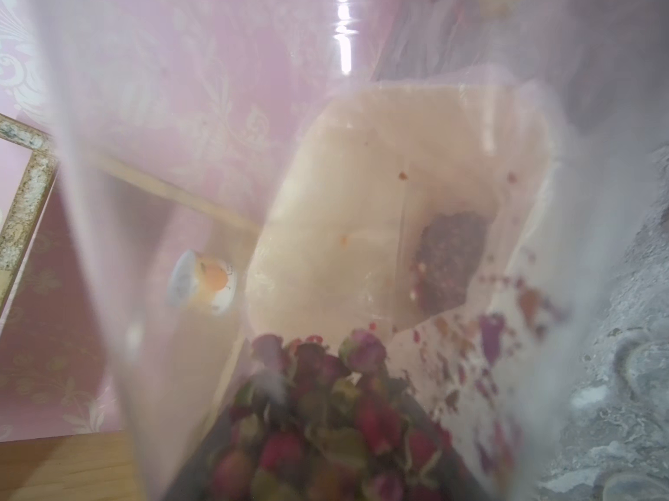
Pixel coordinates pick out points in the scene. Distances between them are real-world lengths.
<question>how far between pixel (647, 273) and pixel (133, 43)</question>
<answer>Around 65.3 cm, point to point.</answer>
<question>Depth of pixel (619, 120) from the viewer?</question>
<answer>Roughly 33.3 cm.</answer>
<question>Tell me by how much pixel (344, 37) is farther from the camera than pixel (181, 56).</question>
<answer>Pixel (344, 37) sits 16.7 cm further back.</answer>
<question>Estimate the distance between the camera and pixel (194, 30).</question>
<answer>Estimated at 42.7 cm.</answer>
<question>I want the depth gap: how far behind pixel (647, 273) is pixel (133, 43)?</question>
<answer>Looks like 9.6 cm.</answer>
<question>Give the depth of pixel (35, 329) relative to the camera.</question>
<answer>Roughly 40.6 cm.</answer>
<question>Measure pixel (194, 30) to pixel (181, 56), straight line.</question>
<answer>roughly 4.3 cm</answer>
